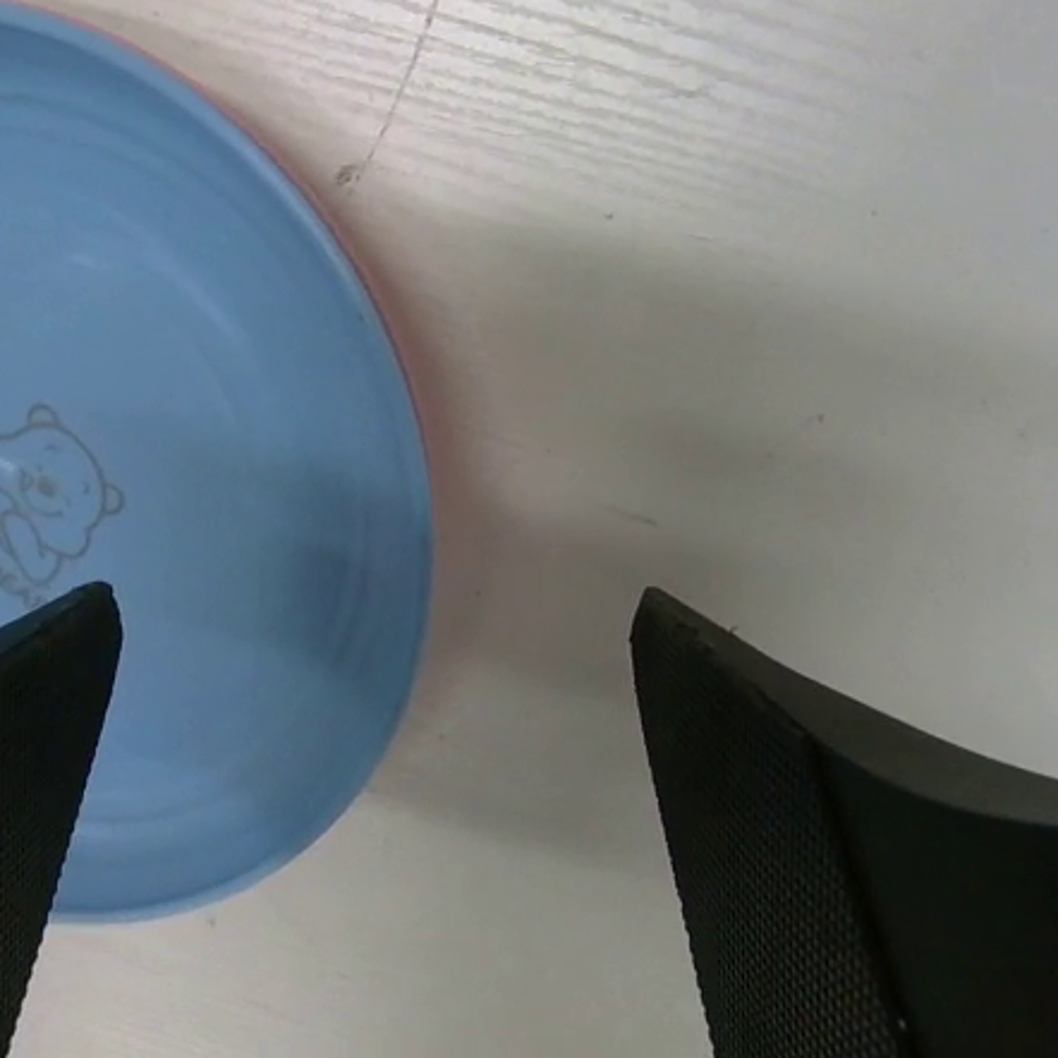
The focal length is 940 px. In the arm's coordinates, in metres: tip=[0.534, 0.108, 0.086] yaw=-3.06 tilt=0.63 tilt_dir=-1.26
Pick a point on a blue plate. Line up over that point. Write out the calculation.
Blue plate: at (5, 333)
Where the gripper would land: (414, 533)
Error right in the picture ≈ -0.097 m
Error up in the picture ≈ 0.035 m
Picture right, in the arm's axes = (cos(yaw), sin(yaw)) = (cos(-3.06), sin(-3.06)) = (-0.997, -0.082)
Picture up, in the arm's axes = (-sin(yaw), cos(yaw)) = (0.082, -0.997)
Move = error right * picture right + error up * picture up = -0.097 * (-0.997, -0.082) + 0.035 * (0.082, -0.997) = (0.100, -0.027) m
New position = tip + move = (0.534, 0.108) + (0.100, -0.027) = (0.634, 0.081) m
Length of the move = sqrt(0.100^2 + (-0.027)^2) = 0.104 m
Lined up already (within 0.02 m)? 0.104 >= 0.02, so no
